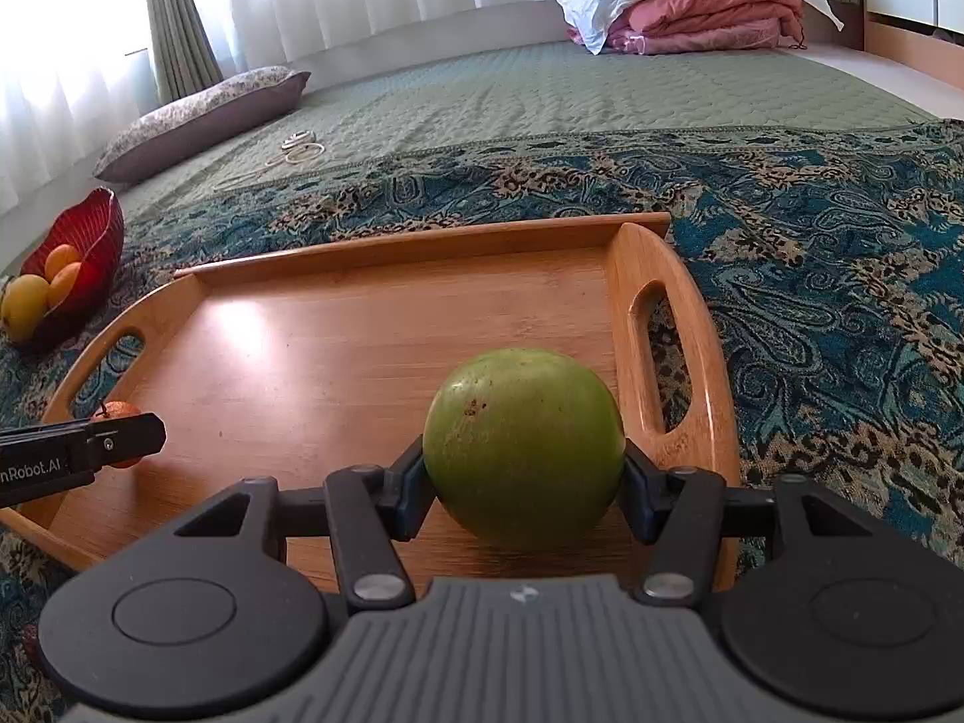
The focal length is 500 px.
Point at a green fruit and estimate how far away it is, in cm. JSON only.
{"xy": [522, 428], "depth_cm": 10.4}
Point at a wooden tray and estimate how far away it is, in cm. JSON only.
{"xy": [300, 364], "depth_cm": 24.4}
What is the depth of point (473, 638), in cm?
4.8
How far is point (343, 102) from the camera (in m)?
1.050
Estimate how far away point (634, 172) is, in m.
0.395
